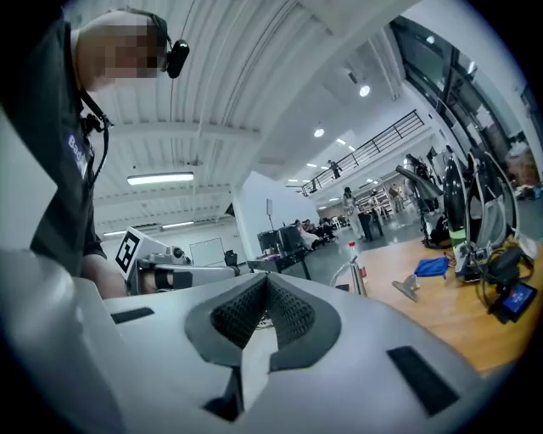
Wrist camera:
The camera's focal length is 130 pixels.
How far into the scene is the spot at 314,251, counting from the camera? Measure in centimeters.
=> approx. 389.0 centimeters
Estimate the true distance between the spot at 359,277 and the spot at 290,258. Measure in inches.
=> approx. 56.5 inches
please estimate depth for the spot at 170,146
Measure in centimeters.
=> approx. 156.8 centimeters
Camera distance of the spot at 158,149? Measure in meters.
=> approx. 1.506 meters
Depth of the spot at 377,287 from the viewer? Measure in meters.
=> approx. 0.437 meters
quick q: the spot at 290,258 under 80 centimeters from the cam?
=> no
